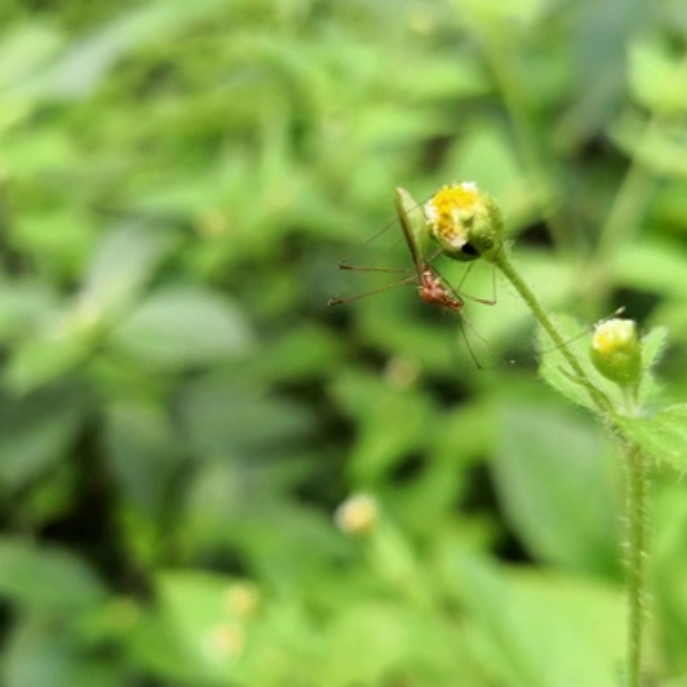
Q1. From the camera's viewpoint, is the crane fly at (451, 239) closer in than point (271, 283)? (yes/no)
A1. Yes

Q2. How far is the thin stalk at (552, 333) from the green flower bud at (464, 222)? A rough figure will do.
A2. 1 cm

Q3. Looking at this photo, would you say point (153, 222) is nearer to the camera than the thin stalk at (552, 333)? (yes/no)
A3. No

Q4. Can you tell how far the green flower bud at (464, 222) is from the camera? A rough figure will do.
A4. 14 cm

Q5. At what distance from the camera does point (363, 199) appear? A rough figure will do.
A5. 34 cm

